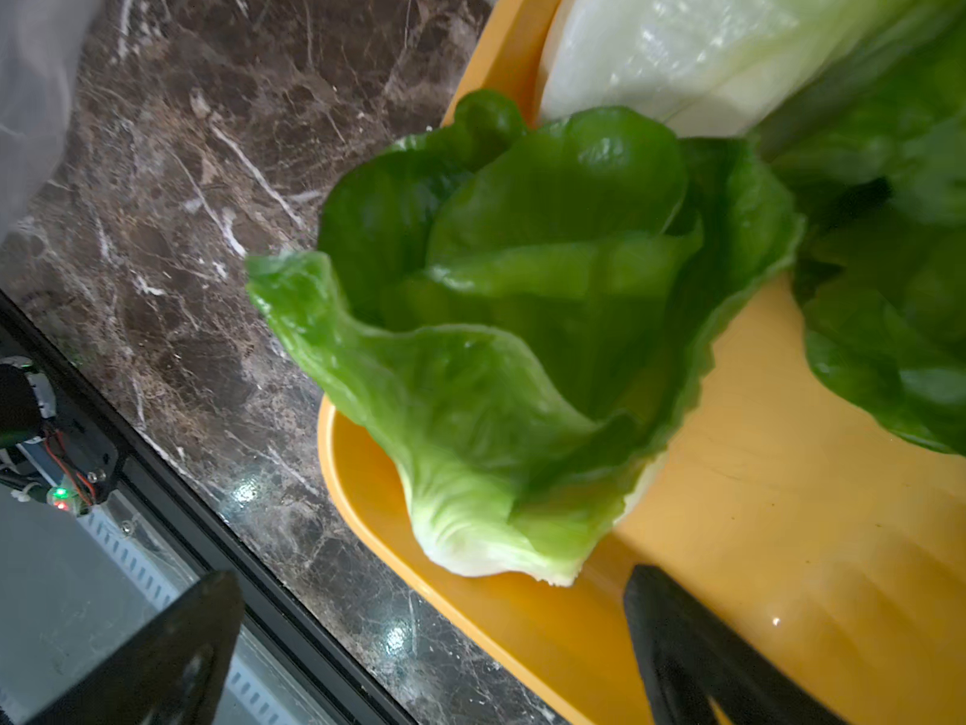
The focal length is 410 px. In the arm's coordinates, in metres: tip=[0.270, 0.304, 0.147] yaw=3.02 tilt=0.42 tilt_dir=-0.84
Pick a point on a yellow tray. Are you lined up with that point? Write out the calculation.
Yellow tray: at (837, 537)
Spot straight below the gripper: (463, 523)
Offset right in the image ≈ 0.146 m
Offset up in the image ≈ -0.039 m
Image right, in the arm's axes = (cos(yaw), sin(yaw)) = (cos(3.02), sin(3.02)) = (-0.993, 0.121)
Image up, in the arm's axes = (-sin(yaw), cos(yaw)) = (-0.121, -0.993)
Move = offset right × image right + offset up × image up = 0.146 × (-0.993, 0.121) + (-0.039) × (-0.121, -0.993) = (-0.140, 0.056) m
Target = tip + move = (0.270, 0.304) + (-0.140, 0.056) = (0.130, 0.360) m
Distance to move = √((-0.140)² + 0.056²) = 0.151 m
Lined up (within 0.02 m)? 0.151 ≥ 0.02, so no
